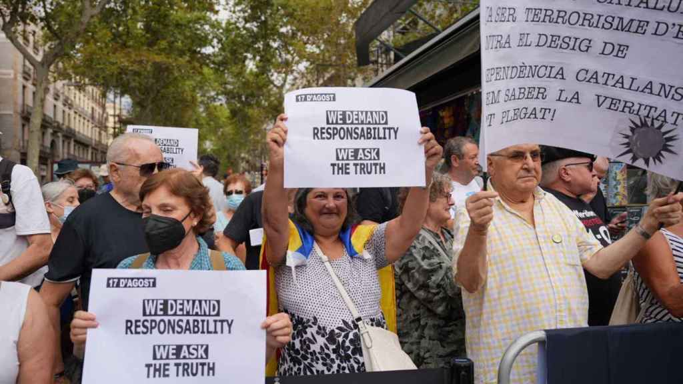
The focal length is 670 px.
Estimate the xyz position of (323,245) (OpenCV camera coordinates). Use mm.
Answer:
(-91, 267, 3309)

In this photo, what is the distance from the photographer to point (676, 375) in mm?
2654

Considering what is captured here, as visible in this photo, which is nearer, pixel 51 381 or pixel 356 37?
pixel 51 381

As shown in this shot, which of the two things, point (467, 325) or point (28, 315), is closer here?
point (28, 315)

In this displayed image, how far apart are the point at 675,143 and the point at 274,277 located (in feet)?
6.16

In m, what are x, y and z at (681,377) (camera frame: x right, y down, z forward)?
(1.36, 0.74, 2.67)

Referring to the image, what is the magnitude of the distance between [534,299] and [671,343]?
562 millimetres

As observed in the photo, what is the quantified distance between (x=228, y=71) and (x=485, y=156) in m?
22.8

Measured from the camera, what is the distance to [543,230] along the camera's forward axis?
10.2 ft

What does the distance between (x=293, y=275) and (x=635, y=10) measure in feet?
6.04

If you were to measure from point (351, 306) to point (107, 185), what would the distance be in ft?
14.9

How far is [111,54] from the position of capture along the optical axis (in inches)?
818

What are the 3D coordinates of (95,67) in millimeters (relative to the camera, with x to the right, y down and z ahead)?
(-7913, -4026, 21438)

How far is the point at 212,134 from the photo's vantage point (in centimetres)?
6519

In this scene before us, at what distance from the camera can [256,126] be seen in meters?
37.4

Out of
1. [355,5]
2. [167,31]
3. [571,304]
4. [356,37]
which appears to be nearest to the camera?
[571,304]

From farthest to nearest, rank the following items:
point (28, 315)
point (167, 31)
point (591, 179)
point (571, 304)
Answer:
point (167, 31) → point (591, 179) → point (571, 304) → point (28, 315)

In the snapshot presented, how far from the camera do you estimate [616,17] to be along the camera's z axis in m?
2.67

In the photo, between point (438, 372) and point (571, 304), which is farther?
point (571, 304)

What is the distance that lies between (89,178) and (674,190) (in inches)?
261

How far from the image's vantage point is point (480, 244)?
9.18 feet

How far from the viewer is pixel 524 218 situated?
3.15 m

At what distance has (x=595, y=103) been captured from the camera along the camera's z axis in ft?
8.95
